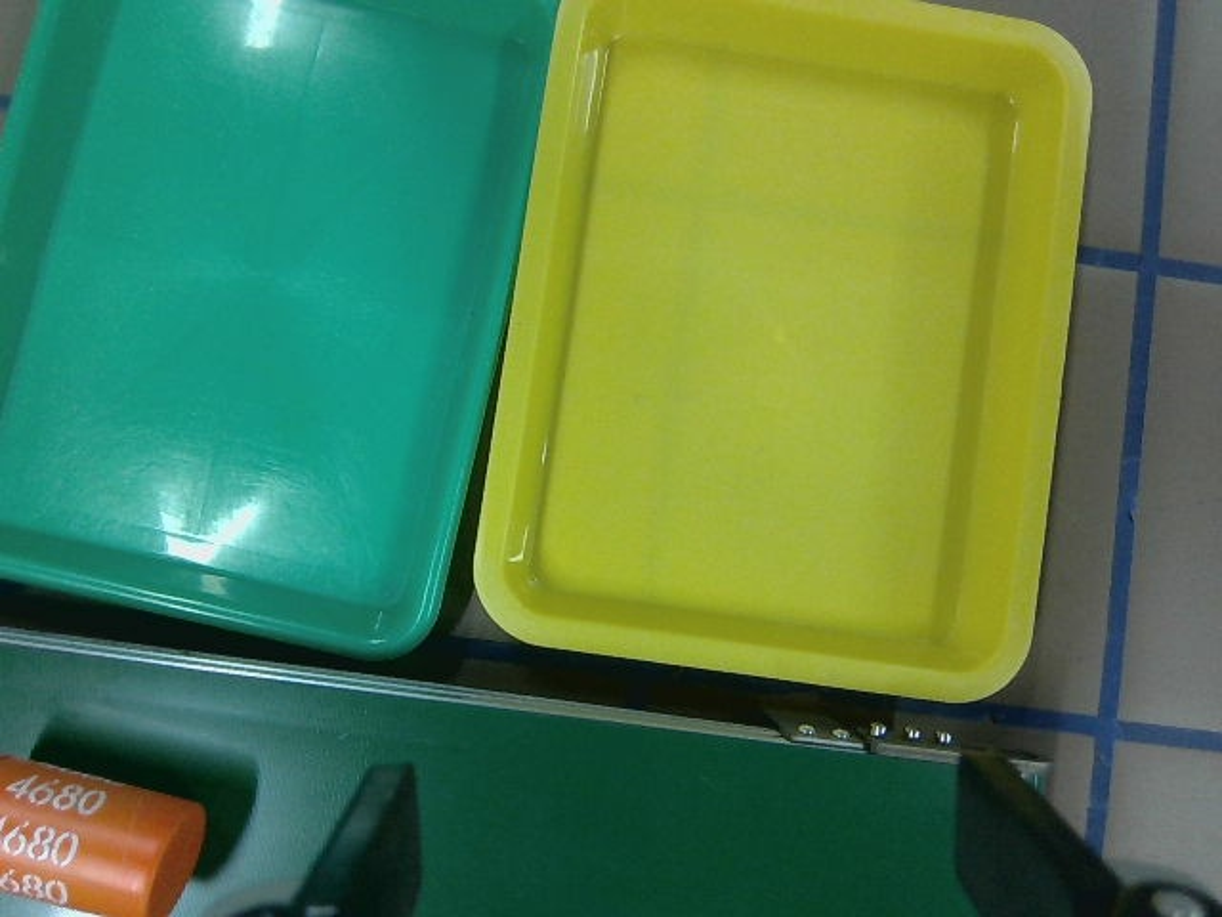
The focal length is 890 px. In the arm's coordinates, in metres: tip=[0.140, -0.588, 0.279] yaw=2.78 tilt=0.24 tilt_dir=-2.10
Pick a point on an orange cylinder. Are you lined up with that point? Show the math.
Orange cylinder: pixel (96, 845)
Where the gripper would land: (622, 649)
Error right in the image ≈ -0.206 m
Error up in the image ≈ -0.065 m
Image right, in the arm's axes = (cos(yaw), sin(yaw)) = (cos(2.78), sin(2.78)) = (-0.935, 0.354)
Image up, in the arm's axes = (-sin(yaw), cos(yaw)) = (-0.354, -0.935)
Move = error right × image right + error up × image up = -0.206 × (-0.935, 0.354) + (-0.065) × (-0.354, -0.935) = (0.216, -0.012) m
New position = tip + move = (0.140, -0.588) + (0.216, -0.012) = (0.356, -0.600) m
Distance to move = √(0.216² + (-0.012)²) = 0.216 m
Lined up (within 0.02 m)? 0.216 ≥ 0.02, so no
